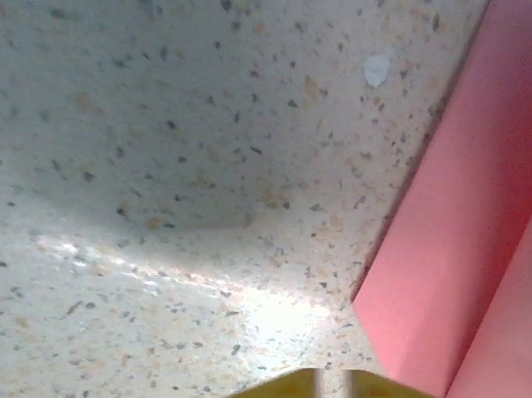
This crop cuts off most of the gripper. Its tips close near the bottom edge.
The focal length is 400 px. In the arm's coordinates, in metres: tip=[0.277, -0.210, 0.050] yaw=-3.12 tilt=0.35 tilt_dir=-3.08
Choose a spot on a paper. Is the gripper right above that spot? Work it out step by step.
Paper: pixel (481, 300)
Spot straight below the gripper: (288, 299)
Gap right in the image ≈ 0.075 m
Gap up in the image ≈ -0.016 m
Image right, in the arm's axes = (cos(yaw), sin(yaw)) = (cos(-3.12), sin(-3.12)) = (-1.000, -0.022)
Image up, in the arm's axes = (-sin(yaw), cos(yaw)) = (0.022, -1.000)
Move = gap right × image right + gap up × image up = 0.075 × (-1.000, -0.022) + (-0.016) × (0.022, -1.000) = (-0.075, 0.014) m
New position = tip + move = (0.277, -0.210) + (-0.075, 0.014) = (0.202, -0.196) m
Length of the move = √((-0.075)² + 0.014²) = 0.076 m
Lined up (within 0.02 m)? 0.076 ≥ 0.02, so no
